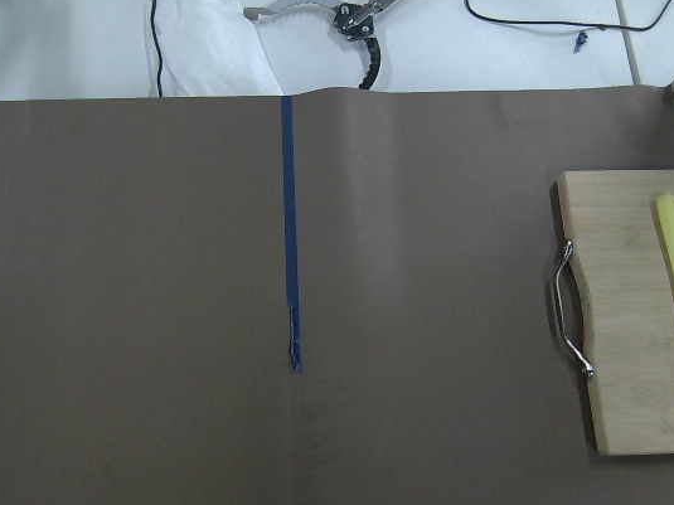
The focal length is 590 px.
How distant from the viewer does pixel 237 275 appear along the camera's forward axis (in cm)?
49.2

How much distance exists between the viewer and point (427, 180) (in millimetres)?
525

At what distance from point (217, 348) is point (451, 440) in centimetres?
20.0

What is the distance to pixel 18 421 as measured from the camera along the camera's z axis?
1.481 feet

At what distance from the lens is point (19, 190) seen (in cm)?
51.1

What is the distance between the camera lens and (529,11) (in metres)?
0.707

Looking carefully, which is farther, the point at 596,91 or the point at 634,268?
the point at 596,91

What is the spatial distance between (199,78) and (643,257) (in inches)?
18.88

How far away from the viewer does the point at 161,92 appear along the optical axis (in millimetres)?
655

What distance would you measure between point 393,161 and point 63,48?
41.4cm

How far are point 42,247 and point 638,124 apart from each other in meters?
0.545

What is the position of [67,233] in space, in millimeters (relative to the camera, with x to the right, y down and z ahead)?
(-227, -16, 500)

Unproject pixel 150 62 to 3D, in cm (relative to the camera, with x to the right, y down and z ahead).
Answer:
(-20.9, -21.3, 66.7)

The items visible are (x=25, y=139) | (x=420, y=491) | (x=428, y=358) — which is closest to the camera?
(x=420, y=491)

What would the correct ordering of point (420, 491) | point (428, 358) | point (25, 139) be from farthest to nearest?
point (25, 139) → point (428, 358) → point (420, 491)

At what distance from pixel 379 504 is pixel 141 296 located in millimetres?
252

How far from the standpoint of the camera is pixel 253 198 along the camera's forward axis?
515mm

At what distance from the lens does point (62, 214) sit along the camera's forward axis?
50.5 cm

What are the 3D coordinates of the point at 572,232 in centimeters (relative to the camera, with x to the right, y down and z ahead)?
(20.3, -1.7, 50.3)

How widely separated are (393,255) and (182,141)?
21.4 cm

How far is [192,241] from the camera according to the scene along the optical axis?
1.643 feet

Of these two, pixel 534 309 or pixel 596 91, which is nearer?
pixel 534 309

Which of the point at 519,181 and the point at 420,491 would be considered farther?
the point at 519,181
